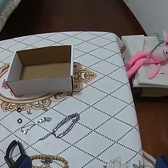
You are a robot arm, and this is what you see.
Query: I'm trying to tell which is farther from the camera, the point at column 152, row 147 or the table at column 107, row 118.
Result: the point at column 152, row 147
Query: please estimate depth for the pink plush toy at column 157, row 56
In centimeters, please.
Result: roughly 79.5cm
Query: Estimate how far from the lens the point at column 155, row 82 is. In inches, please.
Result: roughly 28.5in
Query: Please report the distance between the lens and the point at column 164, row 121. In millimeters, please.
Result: roughly 794mm
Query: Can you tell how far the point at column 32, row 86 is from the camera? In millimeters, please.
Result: roughly 365mm
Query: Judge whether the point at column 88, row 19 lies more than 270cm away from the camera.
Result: nope
